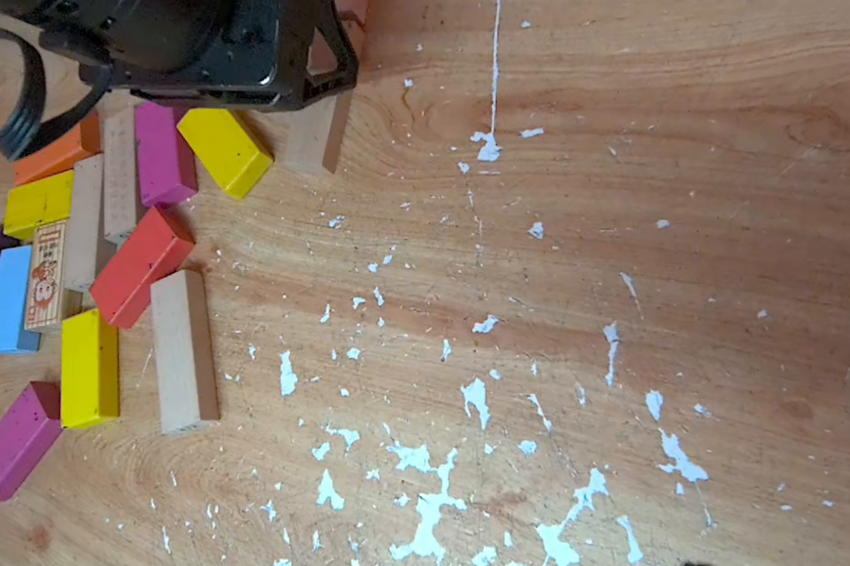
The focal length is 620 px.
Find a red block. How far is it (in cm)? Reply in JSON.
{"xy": [152, 254], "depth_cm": 34.1}
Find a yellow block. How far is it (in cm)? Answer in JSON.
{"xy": [90, 338], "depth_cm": 34.6}
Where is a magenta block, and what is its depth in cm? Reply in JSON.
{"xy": [23, 437], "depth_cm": 34.7}
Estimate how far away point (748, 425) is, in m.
0.222
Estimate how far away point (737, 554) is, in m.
0.214
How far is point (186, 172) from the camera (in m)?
0.355
